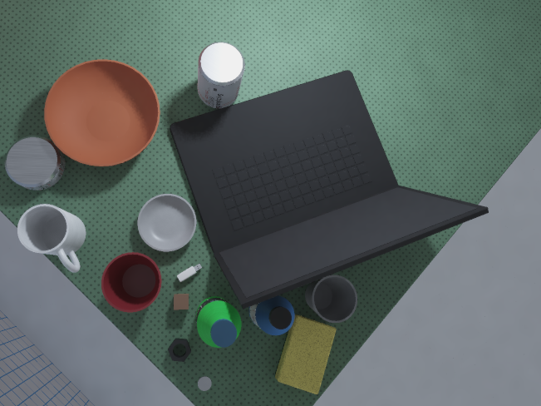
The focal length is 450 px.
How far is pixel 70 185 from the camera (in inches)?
29.03

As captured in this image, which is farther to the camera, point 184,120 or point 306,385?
point 184,120

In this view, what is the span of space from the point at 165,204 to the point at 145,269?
0.11 m

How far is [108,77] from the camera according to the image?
29.73 inches

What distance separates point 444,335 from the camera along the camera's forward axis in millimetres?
1621

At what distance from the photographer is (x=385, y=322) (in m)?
1.59

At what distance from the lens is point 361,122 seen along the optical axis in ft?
2.72

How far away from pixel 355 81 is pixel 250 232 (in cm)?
34.5

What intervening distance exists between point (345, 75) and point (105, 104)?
0.43 metres

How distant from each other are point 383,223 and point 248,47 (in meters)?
0.41

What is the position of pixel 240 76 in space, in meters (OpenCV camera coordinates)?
(-0.047, -0.199, 0.704)

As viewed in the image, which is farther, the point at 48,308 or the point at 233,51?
the point at 48,308

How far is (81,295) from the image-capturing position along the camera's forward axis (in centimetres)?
143.5

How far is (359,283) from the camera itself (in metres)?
0.80

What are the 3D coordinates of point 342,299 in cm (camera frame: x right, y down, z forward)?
(11.7, 15.5, 74.3)

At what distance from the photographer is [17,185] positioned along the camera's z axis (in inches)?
28.47
